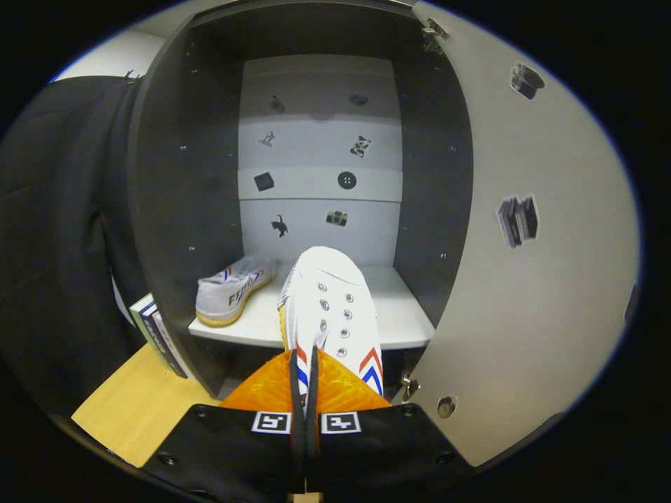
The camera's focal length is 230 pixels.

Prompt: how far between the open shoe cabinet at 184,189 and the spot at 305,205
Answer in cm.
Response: 24.6

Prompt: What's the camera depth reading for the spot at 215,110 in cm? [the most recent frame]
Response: 27.5

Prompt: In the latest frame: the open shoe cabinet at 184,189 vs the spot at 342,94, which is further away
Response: spot at 342,94

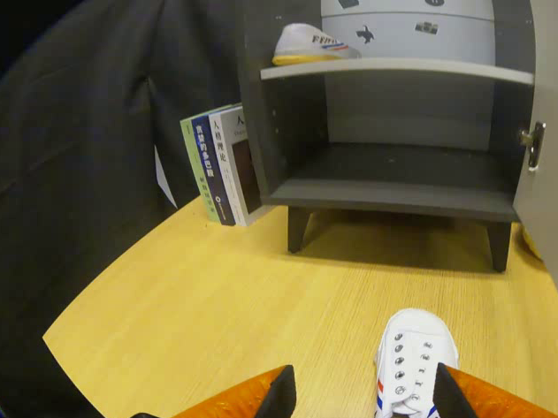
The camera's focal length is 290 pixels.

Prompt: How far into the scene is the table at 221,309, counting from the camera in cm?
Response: 36.5

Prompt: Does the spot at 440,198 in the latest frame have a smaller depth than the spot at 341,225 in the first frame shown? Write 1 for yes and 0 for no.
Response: 1

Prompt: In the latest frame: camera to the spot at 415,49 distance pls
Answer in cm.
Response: 43.2

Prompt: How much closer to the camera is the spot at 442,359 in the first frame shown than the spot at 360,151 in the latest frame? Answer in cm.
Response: 31.0

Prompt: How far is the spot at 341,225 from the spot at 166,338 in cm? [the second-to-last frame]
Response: 44.1

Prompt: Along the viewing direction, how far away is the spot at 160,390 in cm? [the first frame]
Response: 32.0

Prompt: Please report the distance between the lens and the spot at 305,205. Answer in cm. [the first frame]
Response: 44.7

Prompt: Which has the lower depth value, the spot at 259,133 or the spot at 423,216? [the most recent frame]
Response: spot at 259,133

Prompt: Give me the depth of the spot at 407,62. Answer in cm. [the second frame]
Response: 25.2

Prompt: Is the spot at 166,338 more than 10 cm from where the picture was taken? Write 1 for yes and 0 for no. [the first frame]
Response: 1

